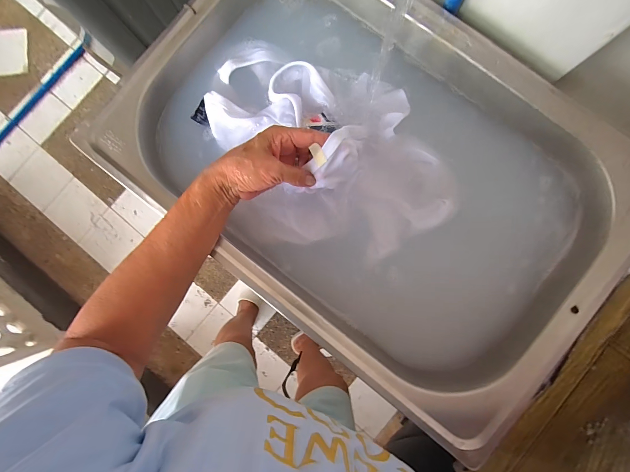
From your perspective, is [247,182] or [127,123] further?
[127,123]

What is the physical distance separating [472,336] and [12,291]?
4.885ft

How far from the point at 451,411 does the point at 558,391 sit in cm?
11.8

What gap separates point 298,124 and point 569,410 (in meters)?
0.465

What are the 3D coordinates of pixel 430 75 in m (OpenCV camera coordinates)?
(0.157, -0.219, 0.398)

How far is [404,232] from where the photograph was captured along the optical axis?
1.299 ft

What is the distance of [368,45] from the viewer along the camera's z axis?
39.6cm

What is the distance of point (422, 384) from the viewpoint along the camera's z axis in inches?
15.22

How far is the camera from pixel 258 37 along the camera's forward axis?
0.408 meters

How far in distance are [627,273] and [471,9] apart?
35.6 cm

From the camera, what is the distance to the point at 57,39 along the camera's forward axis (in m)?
1.326

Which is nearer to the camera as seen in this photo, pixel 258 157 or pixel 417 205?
pixel 258 157

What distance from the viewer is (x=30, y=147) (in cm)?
123.2

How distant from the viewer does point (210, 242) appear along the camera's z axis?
33.1cm

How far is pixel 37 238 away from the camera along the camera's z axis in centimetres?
123.3

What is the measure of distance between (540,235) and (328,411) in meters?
0.476

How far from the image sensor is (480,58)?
35.1cm

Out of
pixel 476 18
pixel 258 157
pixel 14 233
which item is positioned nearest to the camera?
pixel 258 157

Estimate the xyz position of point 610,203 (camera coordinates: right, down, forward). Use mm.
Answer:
(341, -38, 338)

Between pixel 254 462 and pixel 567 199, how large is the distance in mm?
455

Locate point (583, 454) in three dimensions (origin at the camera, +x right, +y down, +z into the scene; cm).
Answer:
(29.3, 23.9, 31.9)

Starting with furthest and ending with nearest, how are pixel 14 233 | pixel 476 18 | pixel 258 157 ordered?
pixel 14 233 → pixel 476 18 → pixel 258 157

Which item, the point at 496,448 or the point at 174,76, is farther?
the point at 174,76
